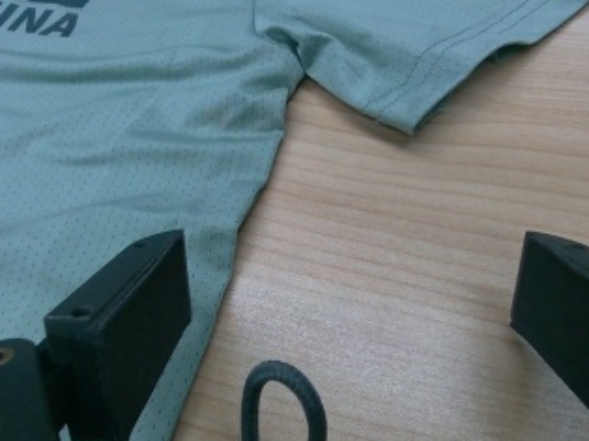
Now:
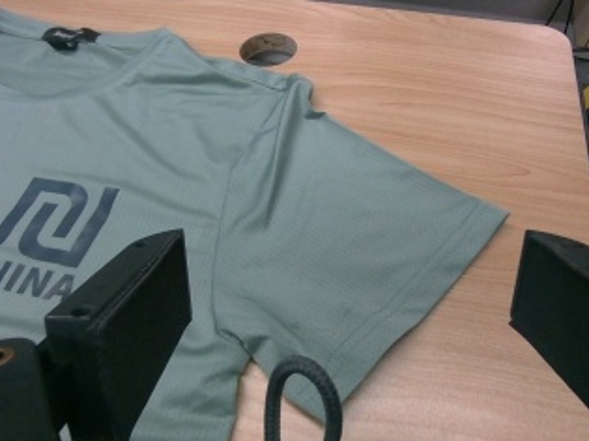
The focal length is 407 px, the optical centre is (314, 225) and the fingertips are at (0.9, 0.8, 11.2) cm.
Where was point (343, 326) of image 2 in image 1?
[431, 35]
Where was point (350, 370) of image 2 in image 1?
[444, 72]
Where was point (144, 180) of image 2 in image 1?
out of view
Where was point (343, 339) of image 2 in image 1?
[432, 43]
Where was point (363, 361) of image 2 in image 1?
[463, 60]
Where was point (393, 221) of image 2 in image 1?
out of view
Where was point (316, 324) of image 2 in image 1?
[395, 30]
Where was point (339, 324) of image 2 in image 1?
[426, 33]
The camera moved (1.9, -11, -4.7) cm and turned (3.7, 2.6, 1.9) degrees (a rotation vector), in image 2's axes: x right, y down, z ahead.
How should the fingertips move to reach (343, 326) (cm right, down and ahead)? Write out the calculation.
In image 1: (431, 35)
Lens distortion: small
With the camera's turn undone = (431, 35) rotated by (-3.7, -2.6, -1.9) degrees = (403, 65)
Disparity in y = 65 - 326 = -261 px
Pixels from centre = 65 - 225 = -160 px
Depth = (focal length * move down - pixels from centre * move ahead) / disparity = (407 * (-11) - (-160) * (-4.7)) / (-261) = (-4477 - 752) / (-261) = -5229 / (-261) = 20.0 cm
Right of the camera = (x - centre x) * depth / focal length = (343 - 314) * 20.0 / 407 = 1.4 cm
Down from the camera = (y - centre y) * depth / focal length = (326 - 225) * 20.0 / 407 = 5.0 cm
Offset = (right, down, depth) - fingertips = (1.4, 5.0, 20.0) - (0.9, 0.8, 11.2) = (0.5, 4.2, 8.8) cm
Between the fingers? no
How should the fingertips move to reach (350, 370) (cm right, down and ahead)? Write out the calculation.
In image 1: (444, 72)
Lens distortion: small
With the camera's turn undone = (444, 72) rotated by (-3.7, -2.6, -1.9) degrees = (417, 99)
Disparity in y = 99 - 370 = -271 px
Pixels from centre = 99 - 225 = -126 px
Depth = (focal length * move down - pixels from centre * move ahead) / disparity = (407 * (-11) - (-126) * (-4.7)) / (-271) = (-4477 - 592.2) / (-271) = -5069.2 / (-271) = 18.7 cm
Right of the camera = (x - centre x) * depth / focal length = (350 - 314) * 18.7 / 407 = 1.7 cm
Down from the camera = (y - centre y) * depth / focal length = (370 - 225) * 18.7 / 407 = 6.7 cm
Offset = (right, down, depth) - fingertips = (1.7, 6.7, 18.7) - (0.9, 0.8, 11.2) = (0.8, 5.9, 7.5) cm
Between the fingers? no
